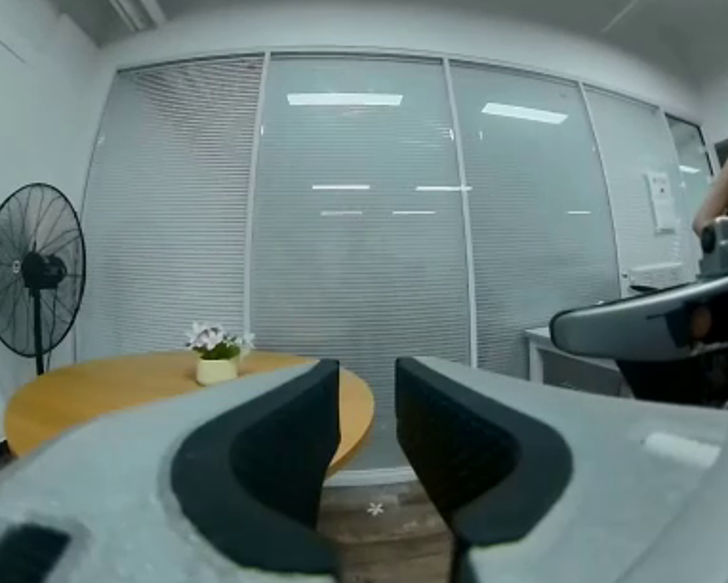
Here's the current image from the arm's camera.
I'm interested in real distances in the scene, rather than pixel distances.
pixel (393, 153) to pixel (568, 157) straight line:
3.9 feet
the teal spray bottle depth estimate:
no teal spray bottle in this image
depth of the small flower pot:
2.7 feet
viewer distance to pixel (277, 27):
4.1 feet
